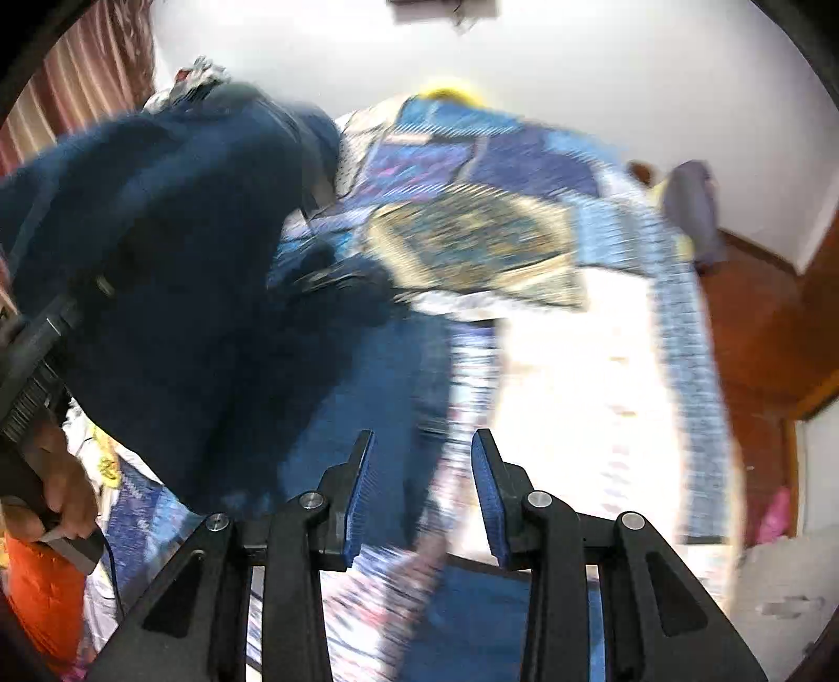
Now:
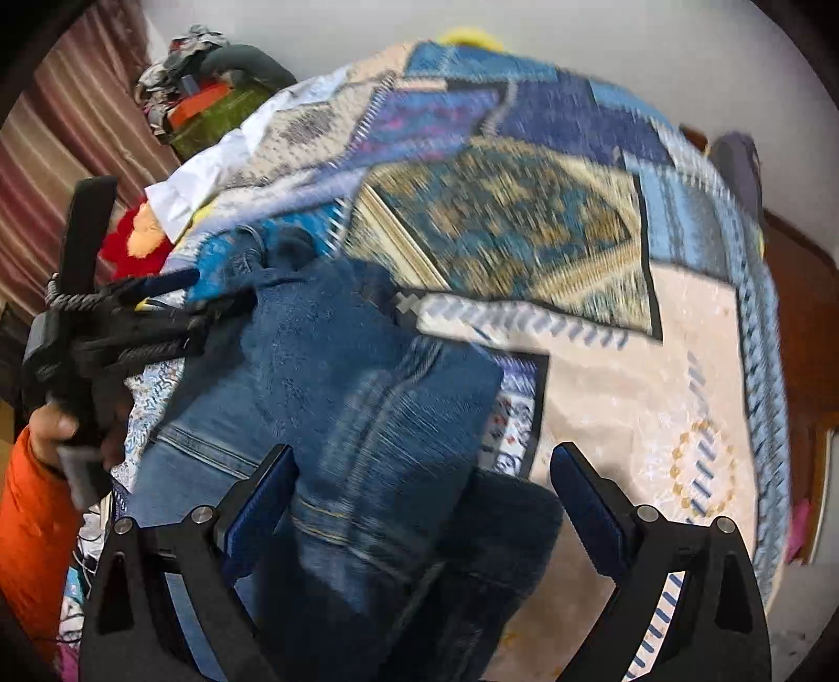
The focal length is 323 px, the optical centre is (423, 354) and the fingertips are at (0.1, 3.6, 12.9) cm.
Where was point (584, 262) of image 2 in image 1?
[529, 266]
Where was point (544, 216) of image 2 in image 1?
[502, 238]
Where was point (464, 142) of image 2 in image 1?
[442, 187]
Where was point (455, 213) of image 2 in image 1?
[437, 237]
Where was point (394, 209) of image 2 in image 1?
[393, 234]
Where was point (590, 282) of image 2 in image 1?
[533, 278]
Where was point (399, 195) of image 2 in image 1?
[396, 225]
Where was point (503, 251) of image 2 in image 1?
[472, 261]
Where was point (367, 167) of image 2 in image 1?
[370, 206]
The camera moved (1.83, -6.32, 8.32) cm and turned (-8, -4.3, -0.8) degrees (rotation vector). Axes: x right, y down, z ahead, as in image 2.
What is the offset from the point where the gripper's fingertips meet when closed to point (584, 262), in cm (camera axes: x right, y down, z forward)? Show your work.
Match in image 1: (529, 266)
Lens distortion: significant, but it mostly cancels in the depth
Corrected for the turn = (529, 266) rotated by (8, 4.3, 0.8) degrees = (564, 214)
Disparity in y = 214 - 262 = -48 px
Pixels from centre = 214 - 354 = -140 px
Depth = (focal length * move down - pixels from centre * move ahead) / disparity = (323 * (-6.32) - (-140) * 8.32) / (-48) = (-2041.36 - (-1164.8)) / (-48) = -876.56 / (-48) = 18.3 cm
Right of the camera: about 10.3 cm
Down from the camera: about -5.9 cm
Offset = (right, down, depth) - fingertips = (10.3, -5.9, 18.3) - (0.1, 3.6, 12.9) = (10.2, -9.5, 5.4) cm
Between the fingers? no
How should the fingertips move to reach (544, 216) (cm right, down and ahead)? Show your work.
Match in image 1: (502, 238)
Lens distortion: too large to triangulate
Depth: about 20.0 cm
Right of the camera: about 8.5 cm
Down from the camera: about -9.6 cm
Offset = (right, down, depth) - fingertips = (8.5, -9.6, 20.0) - (0.1, 3.6, 12.9) = (8.4, -13.2, 7.1) cm
Between the fingers? no
